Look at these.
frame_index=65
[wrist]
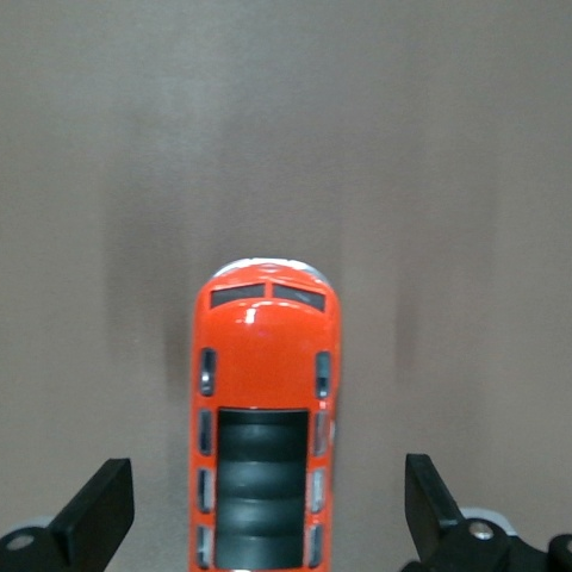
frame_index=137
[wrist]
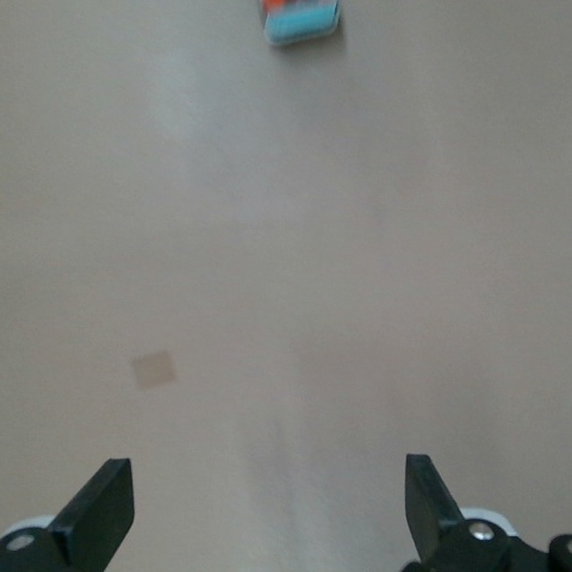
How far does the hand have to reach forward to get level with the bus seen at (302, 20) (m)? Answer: 0.176 m.
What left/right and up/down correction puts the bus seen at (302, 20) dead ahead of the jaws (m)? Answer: Right: 0.011 m, then up: 0.236 m.
